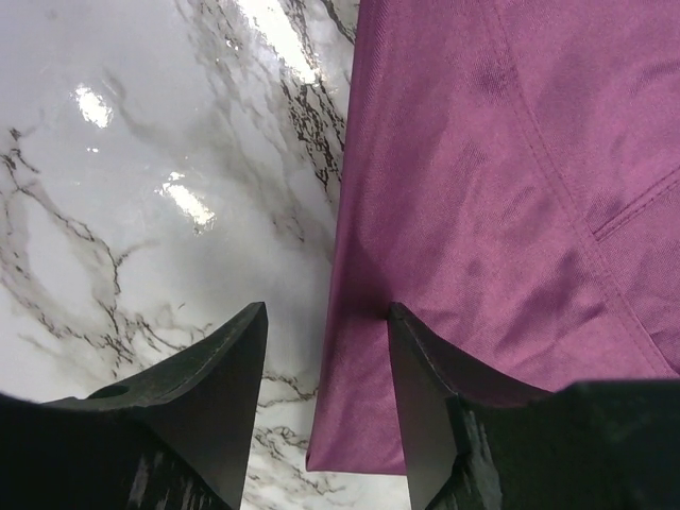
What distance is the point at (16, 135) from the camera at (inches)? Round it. Around 6 inches.
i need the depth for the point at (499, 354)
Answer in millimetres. Around 178 millimetres.
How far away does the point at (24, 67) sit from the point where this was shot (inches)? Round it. Around 5 inches.
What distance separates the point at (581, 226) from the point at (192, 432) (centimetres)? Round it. Around 16 centimetres.
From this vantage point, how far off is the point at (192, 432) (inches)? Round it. Around 3 inches.
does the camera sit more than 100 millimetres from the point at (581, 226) Yes.
